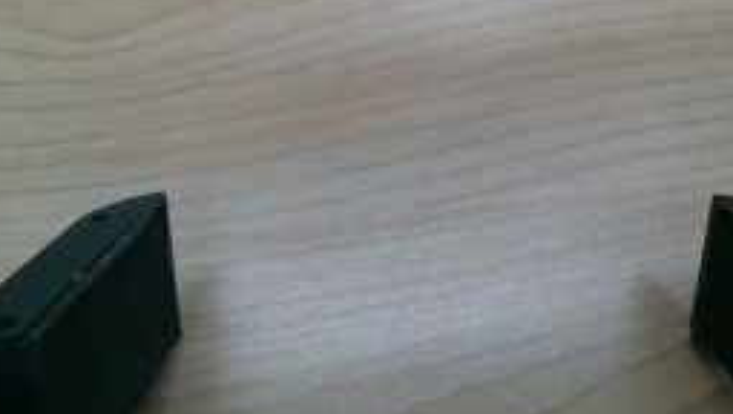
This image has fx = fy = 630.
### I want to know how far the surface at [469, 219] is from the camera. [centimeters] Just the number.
11.2

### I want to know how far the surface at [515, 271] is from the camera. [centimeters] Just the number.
10.8

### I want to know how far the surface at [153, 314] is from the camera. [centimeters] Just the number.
8.3

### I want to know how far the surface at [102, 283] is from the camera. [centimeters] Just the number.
7.1

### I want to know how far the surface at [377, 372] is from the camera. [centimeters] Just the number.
10.1

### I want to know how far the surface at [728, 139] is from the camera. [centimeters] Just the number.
11.8

